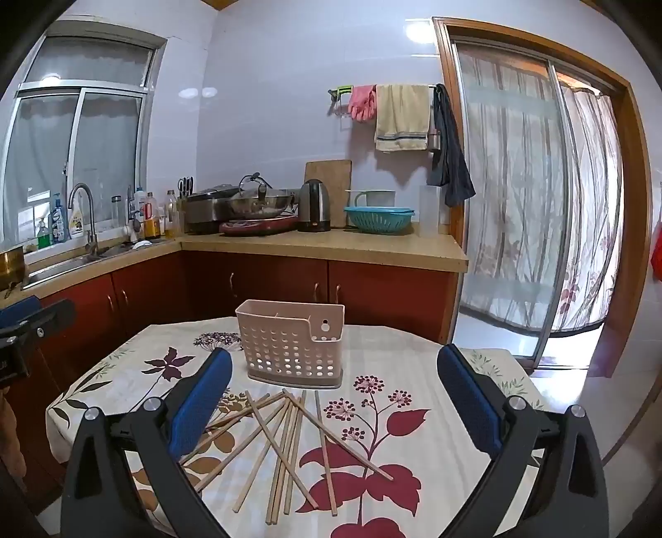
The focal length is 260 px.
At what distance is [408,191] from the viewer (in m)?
1.13

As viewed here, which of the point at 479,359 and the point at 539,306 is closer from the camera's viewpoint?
the point at 479,359

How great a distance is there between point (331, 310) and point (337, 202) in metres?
0.87

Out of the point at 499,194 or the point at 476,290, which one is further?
the point at 476,290

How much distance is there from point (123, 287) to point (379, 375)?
37.04 inches

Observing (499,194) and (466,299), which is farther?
(466,299)

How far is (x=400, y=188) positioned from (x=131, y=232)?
1.46 metres

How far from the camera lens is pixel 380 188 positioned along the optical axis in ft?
3.85

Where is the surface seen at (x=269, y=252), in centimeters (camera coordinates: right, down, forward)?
(-21.1, -8.7, 81.3)

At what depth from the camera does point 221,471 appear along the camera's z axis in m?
0.24

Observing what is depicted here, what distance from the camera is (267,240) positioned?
2.866ft

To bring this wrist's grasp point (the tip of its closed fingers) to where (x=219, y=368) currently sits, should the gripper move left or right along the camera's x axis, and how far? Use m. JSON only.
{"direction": "left", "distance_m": 0.050}

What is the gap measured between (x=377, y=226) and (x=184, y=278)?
2.922 ft

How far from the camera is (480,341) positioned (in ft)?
4.47

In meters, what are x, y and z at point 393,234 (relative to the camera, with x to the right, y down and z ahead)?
(0.247, -0.186, 1.020)

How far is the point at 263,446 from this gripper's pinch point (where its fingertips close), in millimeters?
285

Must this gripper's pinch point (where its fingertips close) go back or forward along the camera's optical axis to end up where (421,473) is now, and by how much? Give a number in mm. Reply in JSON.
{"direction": "forward", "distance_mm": 119}

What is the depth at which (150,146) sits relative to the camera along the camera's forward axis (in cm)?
114.7

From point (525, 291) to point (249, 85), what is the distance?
7.049 feet

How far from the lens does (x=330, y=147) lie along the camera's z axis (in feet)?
3.94

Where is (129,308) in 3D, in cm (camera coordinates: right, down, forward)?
(-80.1, 11.7, 75.1)

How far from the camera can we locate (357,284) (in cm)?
75.3

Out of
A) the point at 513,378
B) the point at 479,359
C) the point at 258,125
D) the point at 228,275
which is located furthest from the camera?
the point at 258,125

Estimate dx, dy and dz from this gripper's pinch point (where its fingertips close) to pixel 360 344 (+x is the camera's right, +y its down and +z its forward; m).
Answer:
(0.061, 0.117, 0.453)

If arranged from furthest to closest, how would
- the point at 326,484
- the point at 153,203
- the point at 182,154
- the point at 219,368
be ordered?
the point at 182,154, the point at 153,203, the point at 326,484, the point at 219,368

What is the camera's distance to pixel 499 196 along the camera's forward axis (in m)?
1.13

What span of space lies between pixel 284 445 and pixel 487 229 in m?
1.39
